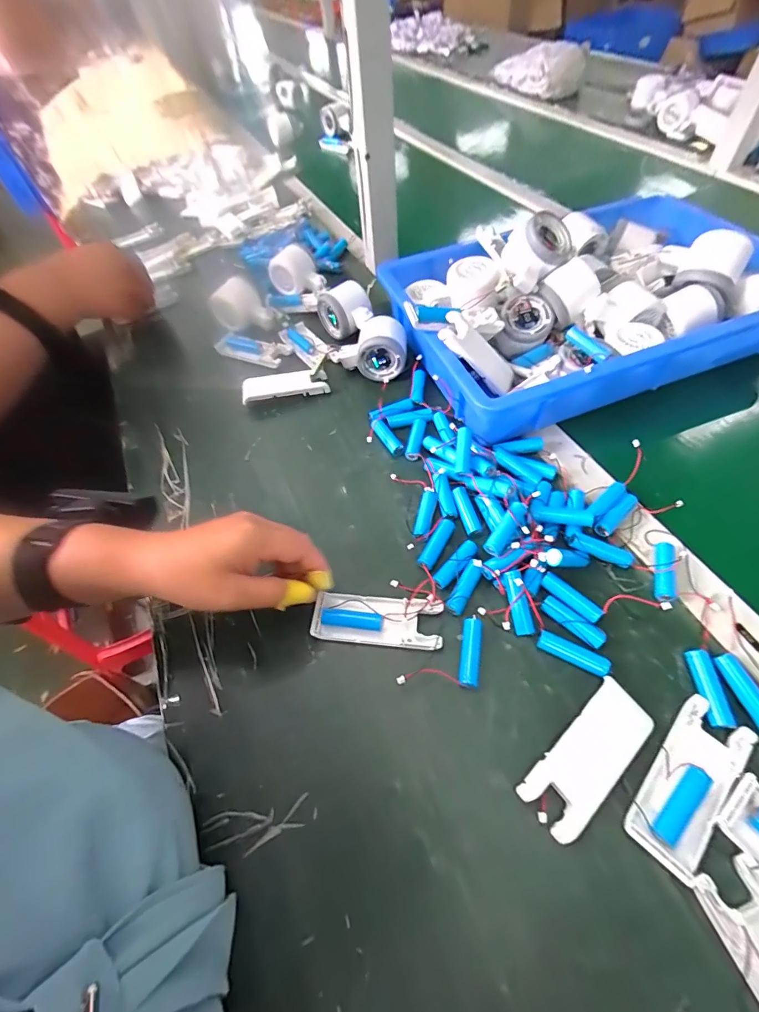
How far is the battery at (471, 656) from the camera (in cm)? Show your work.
Opposite edges: (473, 615), (467, 688)
True span ~ 5.7 cm
Span in the image = sqrt((473 - 467)**2 + (688 - 615)**2) = 73 px
Focal length ~ 420 px
Distance from the camera = focal length * true span / span in the image = 420 * 5.7 / 73 = 32.8 cm
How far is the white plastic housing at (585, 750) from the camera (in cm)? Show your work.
Opposite edges: (648, 714), (550, 833)
True span ~ 10.3 cm
Span in the image = sqrt((648 - 550)**2 + (833 - 714)**2) = 154 px
Distance from the camera = focal length * true span / span in the image = 420 * 10.3 / 154 = 28.1 cm
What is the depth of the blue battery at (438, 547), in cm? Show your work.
Opposite edges: (451, 519), (422, 567)
True span ~ 5.1 cm
Span in the image = sqrt((451 - 422)**2 + (567 - 519)**2) = 56 px
Distance from the camera = focal length * true span / span in the image = 420 * 5.1 / 56 = 38.2 cm
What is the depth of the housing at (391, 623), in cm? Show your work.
Opposite edges: (309, 629), (442, 638)
True span ~ 11.0 cm
Span in the image = sqrt((442 - 309)**2 + (638 - 629)**2) = 133 px
Distance from the camera = focal length * true span / span in the image = 420 * 11.0 / 133 = 34.7 cm
